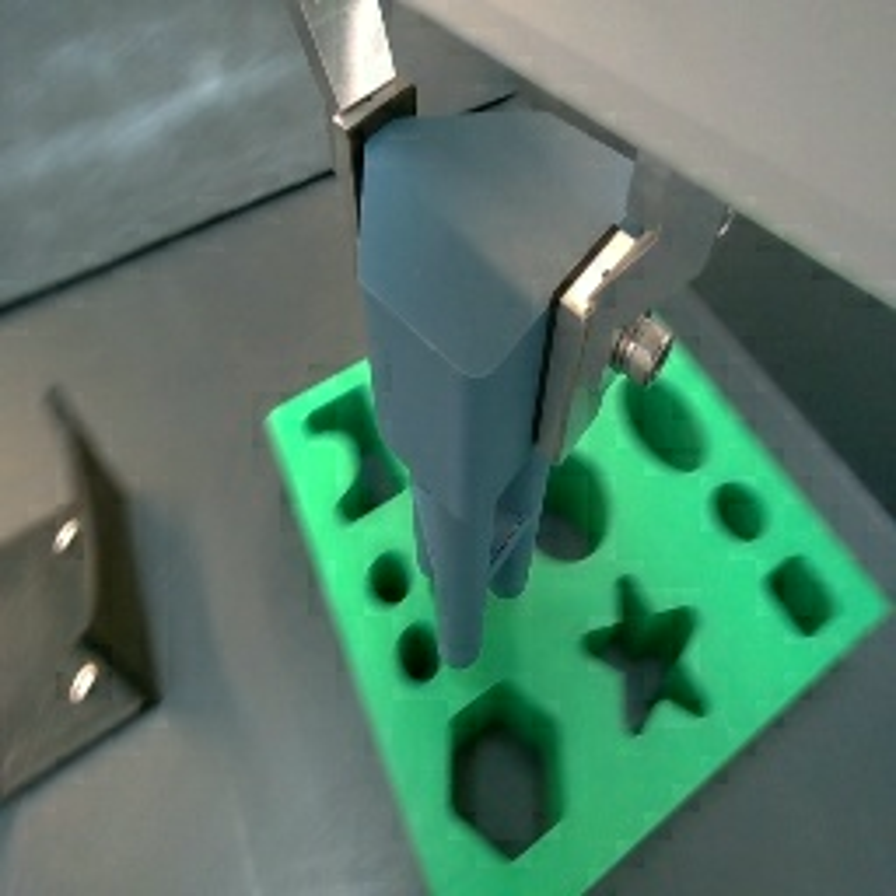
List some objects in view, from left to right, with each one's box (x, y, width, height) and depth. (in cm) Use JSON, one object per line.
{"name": "black metal bracket", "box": [0, 392, 158, 410], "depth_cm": 29.6}
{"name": "green shape sorting board", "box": [270, 350, 619, 546], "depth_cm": 25.8}

